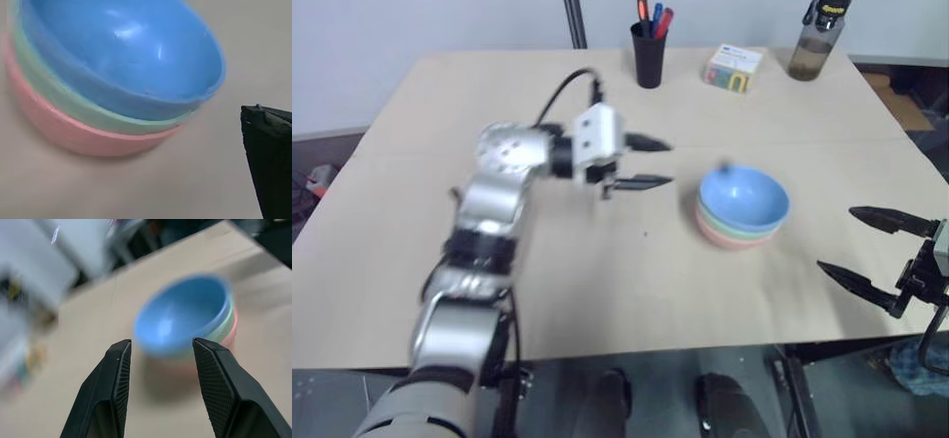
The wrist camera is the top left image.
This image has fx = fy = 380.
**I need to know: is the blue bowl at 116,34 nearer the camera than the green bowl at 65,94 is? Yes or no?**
no

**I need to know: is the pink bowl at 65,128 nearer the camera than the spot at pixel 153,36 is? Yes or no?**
yes

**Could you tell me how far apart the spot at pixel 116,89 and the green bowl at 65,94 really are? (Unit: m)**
0.029

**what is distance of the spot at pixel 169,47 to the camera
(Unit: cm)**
29.6

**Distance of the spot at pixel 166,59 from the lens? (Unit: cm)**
29.5

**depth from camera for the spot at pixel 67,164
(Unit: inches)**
9.9

